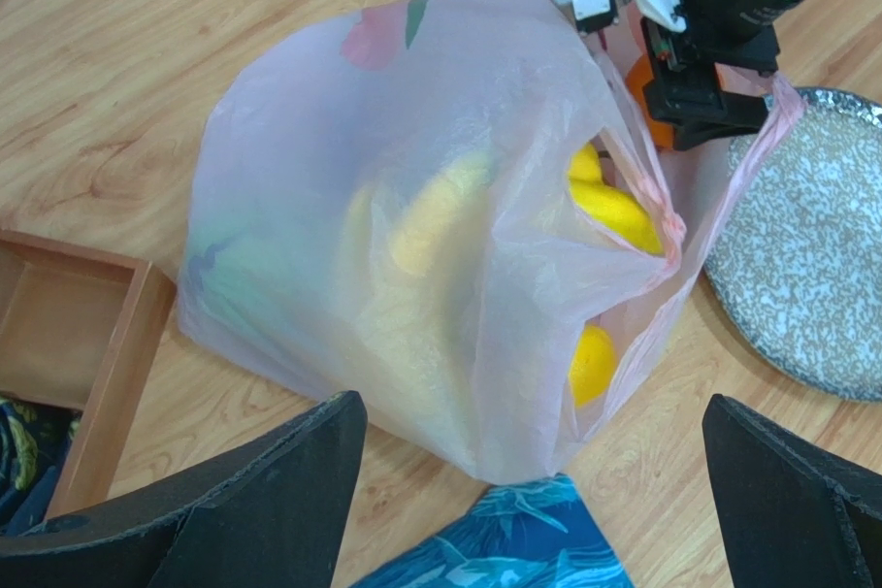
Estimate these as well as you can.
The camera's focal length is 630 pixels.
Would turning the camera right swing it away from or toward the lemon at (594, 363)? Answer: toward
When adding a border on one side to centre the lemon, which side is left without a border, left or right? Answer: left
